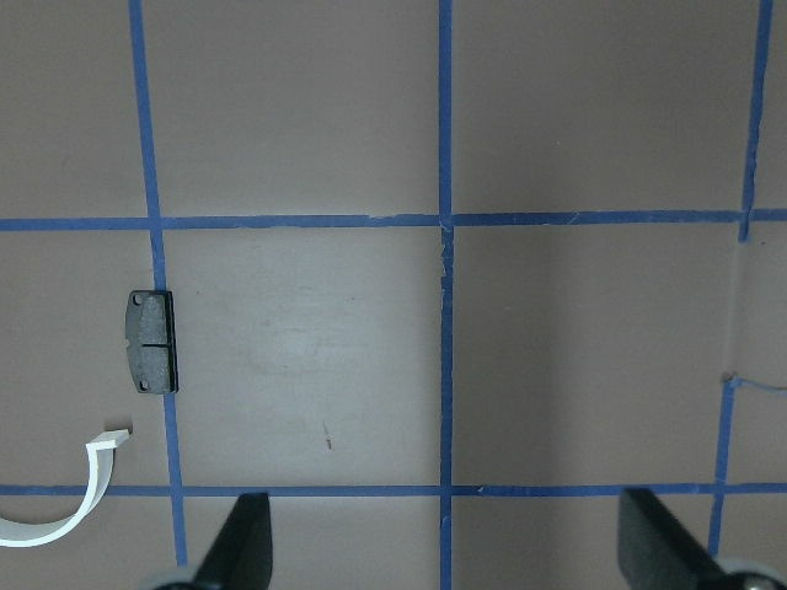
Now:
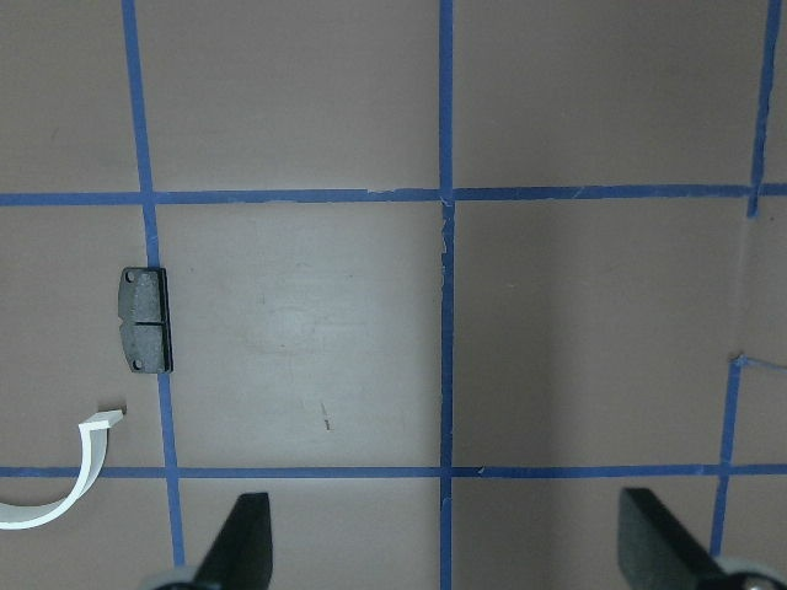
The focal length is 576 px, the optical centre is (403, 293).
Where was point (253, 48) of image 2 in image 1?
[259, 79]
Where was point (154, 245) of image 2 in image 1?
[161, 268]
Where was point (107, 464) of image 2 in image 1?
[113, 482]
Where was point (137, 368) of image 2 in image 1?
[143, 388]
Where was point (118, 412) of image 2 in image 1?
[125, 432]
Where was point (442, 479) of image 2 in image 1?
[442, 498]
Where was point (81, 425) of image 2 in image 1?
[88, 445]
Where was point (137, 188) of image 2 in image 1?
[144, 213]
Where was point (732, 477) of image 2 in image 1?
[727, 496]
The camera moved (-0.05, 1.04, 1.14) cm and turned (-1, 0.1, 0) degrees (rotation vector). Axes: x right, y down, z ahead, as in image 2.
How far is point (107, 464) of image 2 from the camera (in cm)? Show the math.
Same point in image 1: (113, 482)
Lens distortion: small
With the camera's turn undone = (113, 482) rotated by (1, -0.1, 0) degrees = (113, 471)
Disparity in y = 471 − 464 = 7 px, too small to triangulate
Estimated depth ≈ 49.8 cm
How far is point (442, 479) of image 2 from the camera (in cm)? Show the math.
Same point in image 1: (442, 498)
Lens distortion: small
With the camera's turn undone = (442, 498) rotated by (1, -0.1, 0) degrees = (441, 487)
Disparity in y = 487 − 479 = 8 px, too small to triangulate
Estimated depth ≈ 50.0 cm
